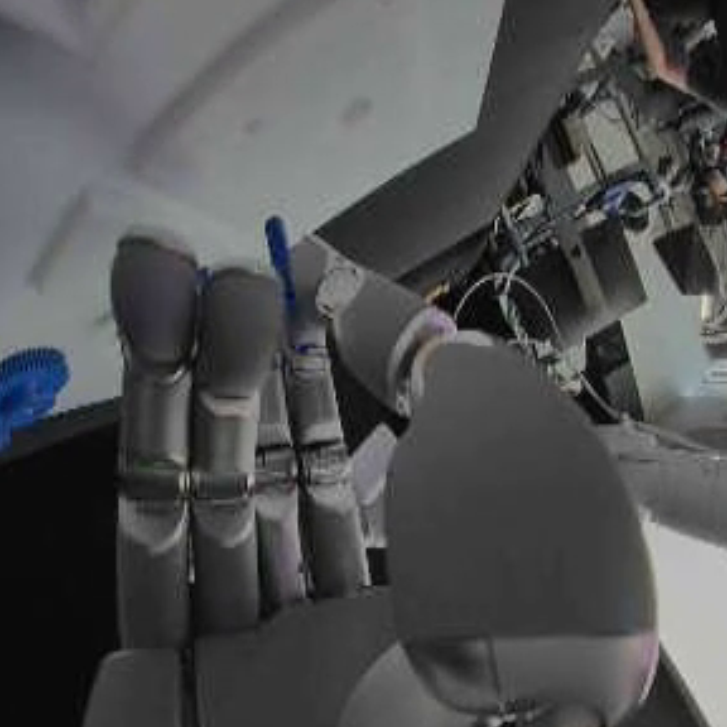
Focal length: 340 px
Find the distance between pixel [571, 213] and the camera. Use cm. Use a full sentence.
The distance between the lens and pixel [571, 213] is 106.3 centimeters.
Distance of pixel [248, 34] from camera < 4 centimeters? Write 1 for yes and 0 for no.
0
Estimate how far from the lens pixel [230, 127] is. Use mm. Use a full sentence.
In camera coordinates, pixel [230, 127] has a depth of 115 millimeters.
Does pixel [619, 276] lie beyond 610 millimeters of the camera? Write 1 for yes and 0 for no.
1
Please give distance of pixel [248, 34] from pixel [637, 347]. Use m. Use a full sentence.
The Euclidean distance from pixel [248, 34] to pixel [637, 347] measures 3.976 meters.
